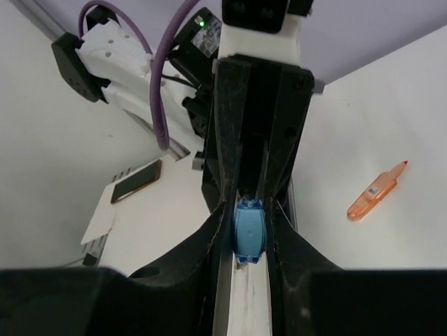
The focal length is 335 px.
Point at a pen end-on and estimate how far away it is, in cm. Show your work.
Pixel: (249, 234)
Opposite edges: (249, 198), (249, 262)
Size in the image = 262 − 198 = 64 px
Physical size ≈ 2.5 cm
Depth = focal length × physical size ÷ size in the image = 335 × 2.5 ÷ 64 = 13.1 cm
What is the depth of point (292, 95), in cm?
21.8
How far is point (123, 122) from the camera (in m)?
0.867
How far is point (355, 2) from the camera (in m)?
0.625
